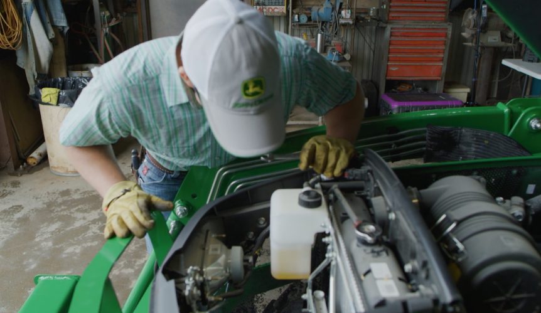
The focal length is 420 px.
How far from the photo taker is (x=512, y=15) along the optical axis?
3.59 ft

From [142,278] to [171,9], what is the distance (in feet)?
10.3

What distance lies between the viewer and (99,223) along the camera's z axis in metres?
2.75

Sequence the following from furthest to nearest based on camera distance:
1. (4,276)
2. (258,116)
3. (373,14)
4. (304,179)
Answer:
(373,14)
(4,276)
(304,179)
(258,116)

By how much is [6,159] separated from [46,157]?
32 centimetres

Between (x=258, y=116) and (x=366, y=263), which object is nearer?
(x=366, y=263)

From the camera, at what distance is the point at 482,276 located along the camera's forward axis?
0.76m

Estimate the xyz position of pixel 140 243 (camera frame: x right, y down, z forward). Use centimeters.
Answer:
(-80, 54, 259)

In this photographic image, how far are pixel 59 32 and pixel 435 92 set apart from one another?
3.49m

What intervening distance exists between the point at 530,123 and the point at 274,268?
3.86 feet

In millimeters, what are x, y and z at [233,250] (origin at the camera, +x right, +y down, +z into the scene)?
(-94, 241, 1075)

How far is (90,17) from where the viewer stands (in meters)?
4.14

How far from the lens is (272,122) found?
3.44ft

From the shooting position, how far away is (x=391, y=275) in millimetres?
760

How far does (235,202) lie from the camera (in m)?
1.19

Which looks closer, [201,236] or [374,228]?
[374,228]

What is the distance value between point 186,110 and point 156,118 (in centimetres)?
9

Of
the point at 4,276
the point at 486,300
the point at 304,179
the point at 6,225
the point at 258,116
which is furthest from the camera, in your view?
the point at 6,225

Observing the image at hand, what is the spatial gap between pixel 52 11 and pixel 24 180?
4.58 ft

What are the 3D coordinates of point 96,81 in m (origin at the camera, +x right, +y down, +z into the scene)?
(-0.49, -0.21, 1.19)

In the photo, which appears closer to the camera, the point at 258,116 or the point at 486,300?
the point at 486,300

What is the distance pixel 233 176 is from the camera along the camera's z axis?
139 centimetres

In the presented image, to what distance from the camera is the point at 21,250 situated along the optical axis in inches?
98.1
